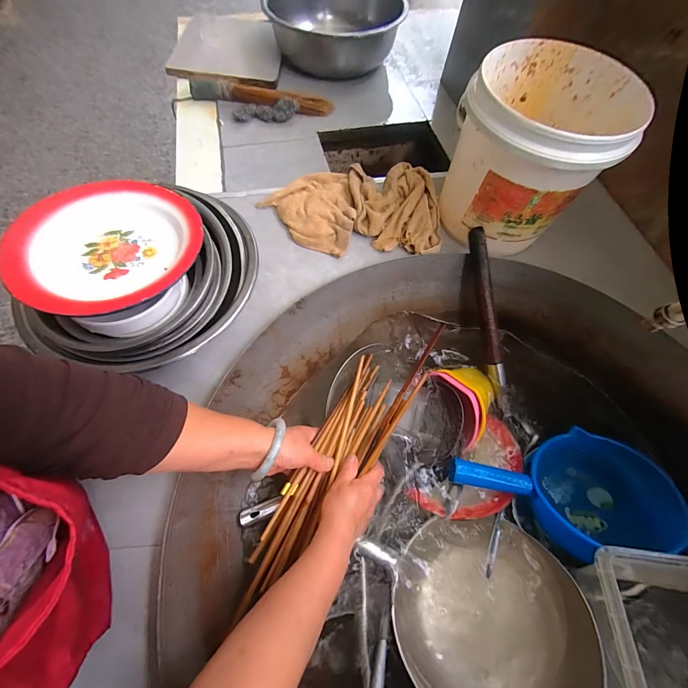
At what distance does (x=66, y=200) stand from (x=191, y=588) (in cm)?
45.6

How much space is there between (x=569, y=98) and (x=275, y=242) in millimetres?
492

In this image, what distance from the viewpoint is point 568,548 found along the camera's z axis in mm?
411

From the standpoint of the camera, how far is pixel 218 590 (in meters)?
0.356

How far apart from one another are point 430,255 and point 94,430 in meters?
0.471

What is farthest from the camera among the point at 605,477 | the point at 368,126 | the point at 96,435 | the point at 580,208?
the point at 368,126

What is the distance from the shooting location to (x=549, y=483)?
1.512 feet

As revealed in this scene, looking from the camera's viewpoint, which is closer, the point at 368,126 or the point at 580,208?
the point at 580,208

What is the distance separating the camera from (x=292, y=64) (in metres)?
0.814

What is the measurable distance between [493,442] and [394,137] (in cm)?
76.5

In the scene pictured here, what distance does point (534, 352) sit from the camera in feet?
1.854

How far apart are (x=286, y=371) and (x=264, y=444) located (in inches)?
5.57

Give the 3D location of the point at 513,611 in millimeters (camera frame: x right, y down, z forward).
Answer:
(221, 348, 400)

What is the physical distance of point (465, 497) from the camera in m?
0.466

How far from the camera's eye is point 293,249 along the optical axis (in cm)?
51.3

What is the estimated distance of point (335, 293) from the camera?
1.598ft

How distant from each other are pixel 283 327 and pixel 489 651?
485 millimetres

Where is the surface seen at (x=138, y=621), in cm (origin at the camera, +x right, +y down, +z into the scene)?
(-20.4, 27.6, 30.7)

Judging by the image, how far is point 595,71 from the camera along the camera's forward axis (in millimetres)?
429

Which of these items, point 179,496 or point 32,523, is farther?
point 179,496

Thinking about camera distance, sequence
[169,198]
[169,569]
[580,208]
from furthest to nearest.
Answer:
[580,208], [169,198], [169,569]

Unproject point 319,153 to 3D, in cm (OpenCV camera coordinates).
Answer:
(-5.6, -43.7, 71.4)

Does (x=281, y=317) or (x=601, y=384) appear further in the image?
(x=601, y=384)
